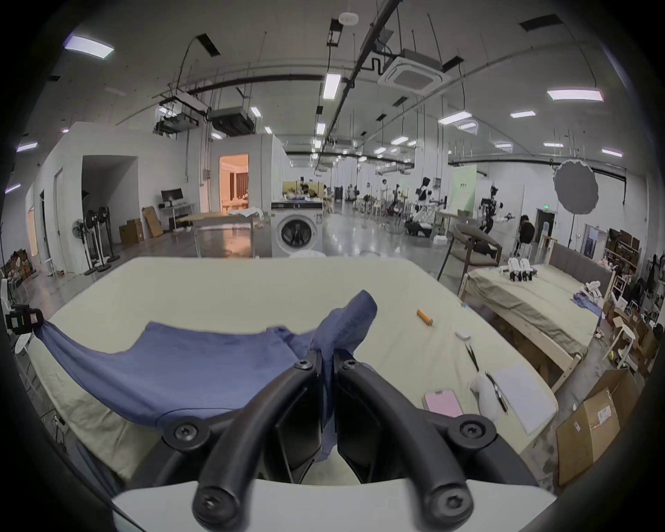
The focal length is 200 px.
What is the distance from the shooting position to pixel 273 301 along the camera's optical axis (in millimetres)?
696

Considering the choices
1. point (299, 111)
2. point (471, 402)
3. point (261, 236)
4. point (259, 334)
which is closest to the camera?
point (471, 402)

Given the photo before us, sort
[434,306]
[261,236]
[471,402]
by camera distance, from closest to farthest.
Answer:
[471,402] → [434,306] → [261,236]

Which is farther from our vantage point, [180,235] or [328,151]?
[328,151]

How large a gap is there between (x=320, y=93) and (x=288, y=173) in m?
3.621

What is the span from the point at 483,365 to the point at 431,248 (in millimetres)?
3824

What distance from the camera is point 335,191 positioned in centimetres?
784.3

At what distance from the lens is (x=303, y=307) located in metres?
0.675

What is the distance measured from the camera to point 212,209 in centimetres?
619.6

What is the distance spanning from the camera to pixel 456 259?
123.55 inches

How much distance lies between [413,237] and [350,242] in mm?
1868

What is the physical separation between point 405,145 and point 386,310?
9.186m

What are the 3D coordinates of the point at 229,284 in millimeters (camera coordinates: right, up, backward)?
(-461, -80, -796)

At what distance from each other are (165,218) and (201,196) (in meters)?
1.490

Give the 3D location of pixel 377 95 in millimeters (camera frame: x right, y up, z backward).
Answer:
(1743, 6746, -5729)

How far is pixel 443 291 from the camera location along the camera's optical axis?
2.700 feet

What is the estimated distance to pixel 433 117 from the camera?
530.6 cm

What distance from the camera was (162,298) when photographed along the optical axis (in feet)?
2.034

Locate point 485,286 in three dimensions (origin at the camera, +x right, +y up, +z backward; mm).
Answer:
(1201, -161, -1244)

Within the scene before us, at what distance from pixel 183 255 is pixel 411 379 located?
3.681 metres

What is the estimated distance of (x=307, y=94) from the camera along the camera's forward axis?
230.83 inches

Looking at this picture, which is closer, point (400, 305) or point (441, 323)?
point (441, 323)

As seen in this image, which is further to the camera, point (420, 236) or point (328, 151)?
point (328, 151)
